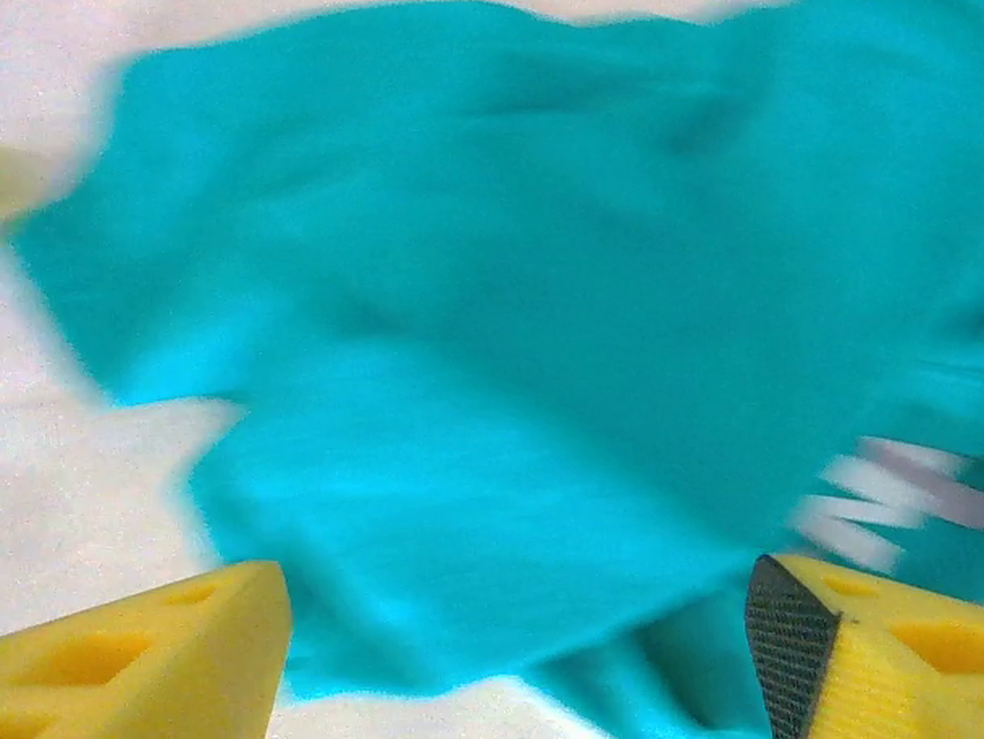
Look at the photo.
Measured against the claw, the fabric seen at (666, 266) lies right.
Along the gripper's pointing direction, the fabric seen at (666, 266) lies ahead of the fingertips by 0.131 m.
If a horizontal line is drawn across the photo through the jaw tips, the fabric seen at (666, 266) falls above it.
